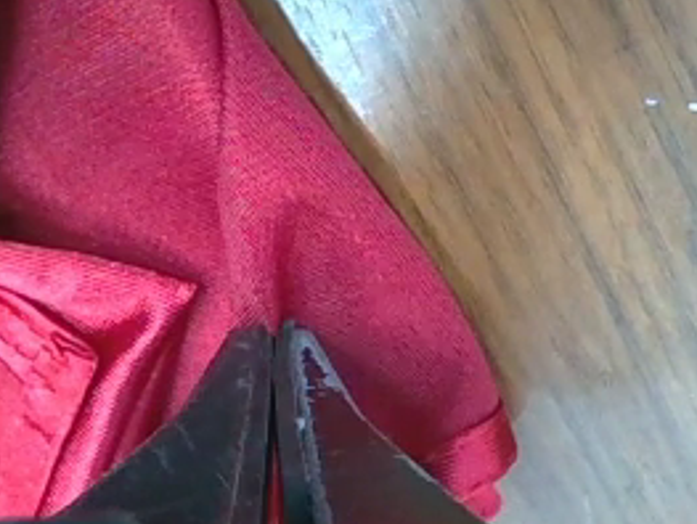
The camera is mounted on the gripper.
From the viewpoint of this photo, the point at (x=568, y=9) is thirteen centimetres away.
Along the camera's viewing axis, the point at (x=536, y=115) is fourteen centimetres out.
The estimated depth of the point at (x=152, y=427) from the camera is sixteen centimetres.
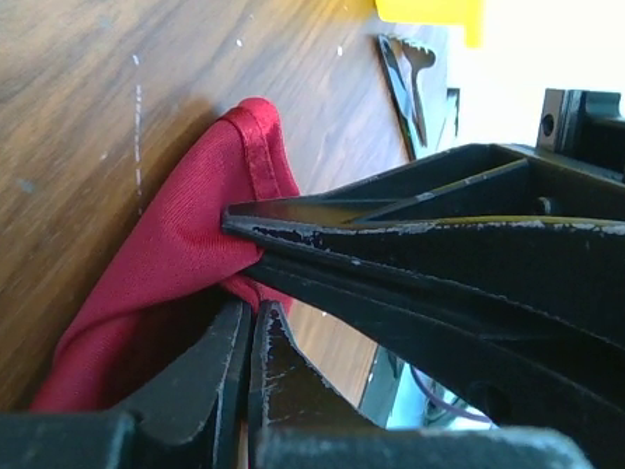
From the viewpoint of this photo, the point at (x=307, y=198) is fifteen centimetres away.
Along the camera's viewing axis, the point at (x=613, y=357) is ten centimetres out.
The estimated depth of the point at (x=552, y=251) from the camera is ten centimetres.
